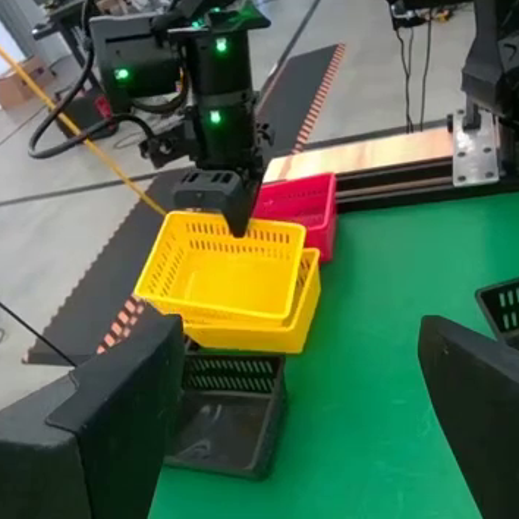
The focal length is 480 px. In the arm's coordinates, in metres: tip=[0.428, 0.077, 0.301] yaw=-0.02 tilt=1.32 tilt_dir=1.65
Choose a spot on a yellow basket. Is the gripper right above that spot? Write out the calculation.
Yellow basket: at (216, 277)
Where the gripper would land: below the picture
Gap right in the picture ≈ -0.141 m
Gap up in the picture ≈ 0.353 m
Picture right, in the arm's axes = (cos(yaw), sin(yaw)) = (cos(-0.02), sin(-0.02)) = (1.000, -0.020)
Picture up, in the arm's axes = (-sin(yaw), cos(yaw)) = (0.020, 1.000)
Move = gap right × picture right + gap up × picture up = -0.141 × (1.000, -0.020) + 0.353 × (0.020, 1.000) = (-0.134, 0.356) m
Target = tip + move = (0.428, 0.077) + (-0.134, 0.356) = (0.294, 0.433) m
Length of the move = √((-0.134)² + 0.356²) = 0.380 m
Lined up (within 0.02 m)? 0.380 ≥ 0.02, so no
